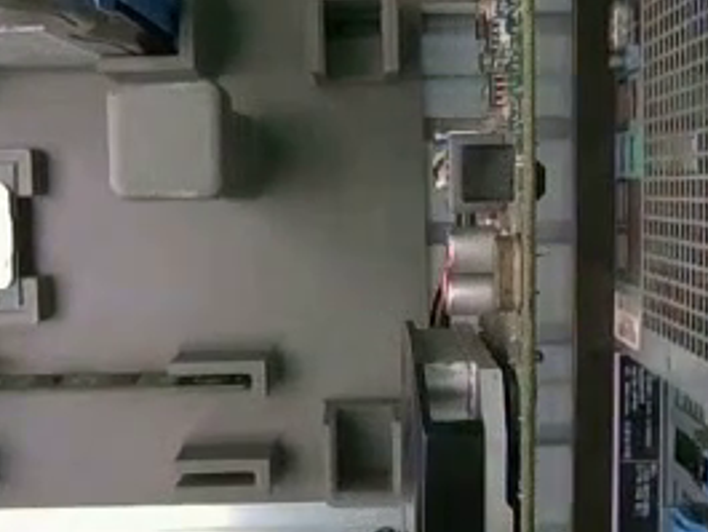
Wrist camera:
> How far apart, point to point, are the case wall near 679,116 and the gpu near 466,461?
19.7 cm
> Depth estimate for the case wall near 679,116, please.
30.1 cm
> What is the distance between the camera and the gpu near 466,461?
13.4 cm
